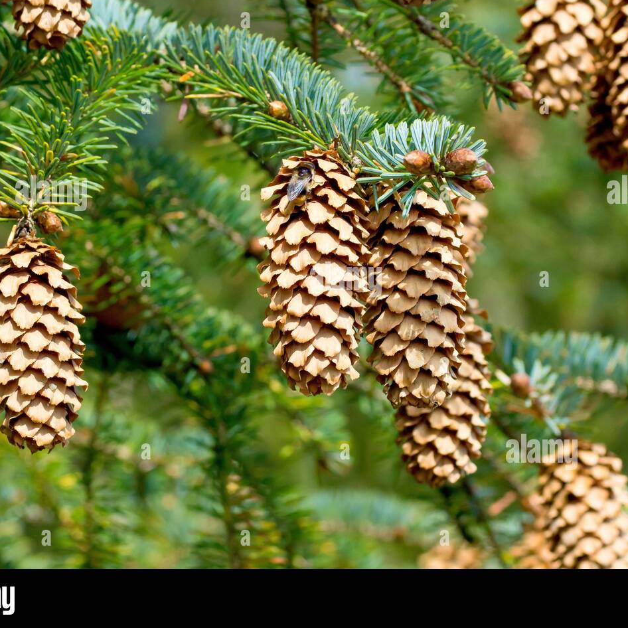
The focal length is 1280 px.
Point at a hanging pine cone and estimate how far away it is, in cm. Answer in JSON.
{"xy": [316, 271], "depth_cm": 37.5}
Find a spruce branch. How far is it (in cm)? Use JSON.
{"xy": [310, 110], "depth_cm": 40.7}
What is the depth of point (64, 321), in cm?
38.3
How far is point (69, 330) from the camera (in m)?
0.38
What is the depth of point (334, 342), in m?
0.37
